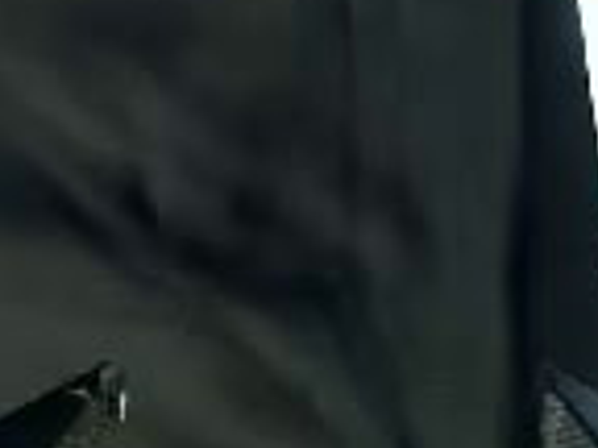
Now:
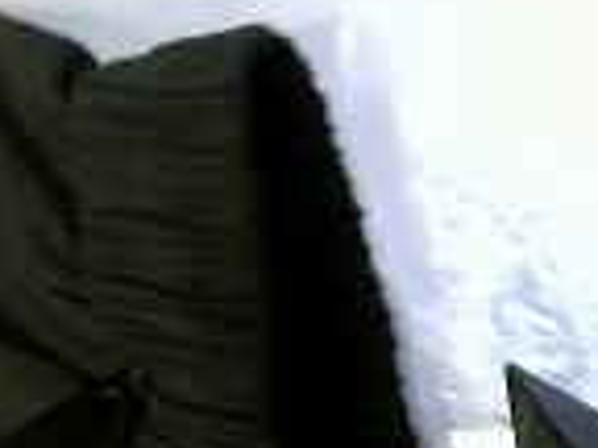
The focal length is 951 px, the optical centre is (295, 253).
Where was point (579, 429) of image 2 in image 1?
on the gripper
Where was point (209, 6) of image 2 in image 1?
out of view
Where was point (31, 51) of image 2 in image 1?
out of view
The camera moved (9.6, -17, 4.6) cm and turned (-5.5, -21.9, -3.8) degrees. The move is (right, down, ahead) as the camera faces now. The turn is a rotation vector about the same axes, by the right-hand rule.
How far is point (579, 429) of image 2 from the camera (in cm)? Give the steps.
In image 1: it moves with the camera, so can't triangulate
Depth by eye ≈ 12.7 cm
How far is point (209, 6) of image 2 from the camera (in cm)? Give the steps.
In image 1: out of view, so can't triangulate
Depth by eye ≈ 24.6 cm
